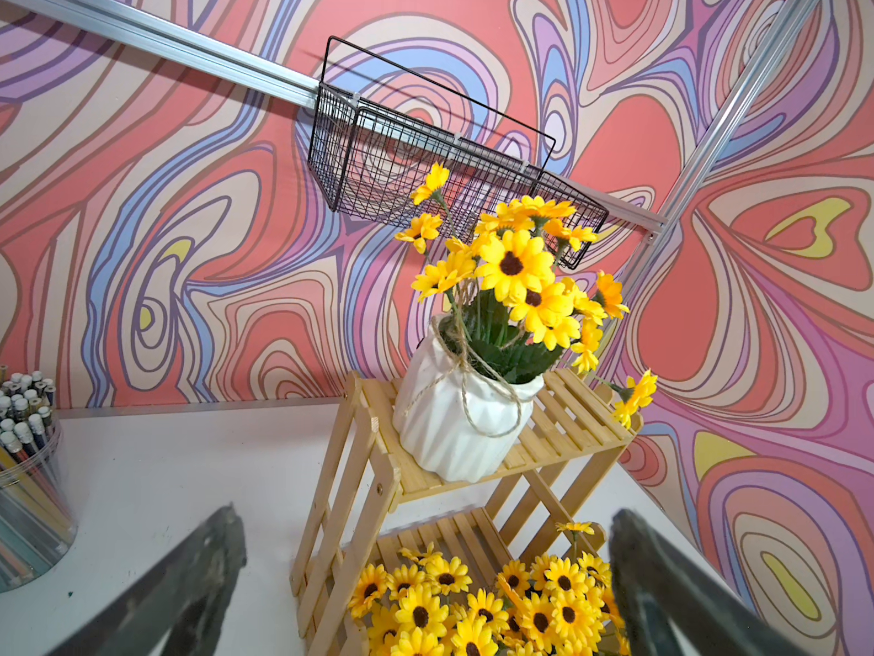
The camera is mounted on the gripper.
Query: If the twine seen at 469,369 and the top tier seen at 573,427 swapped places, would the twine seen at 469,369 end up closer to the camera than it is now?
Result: No
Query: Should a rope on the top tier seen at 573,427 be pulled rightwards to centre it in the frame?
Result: No
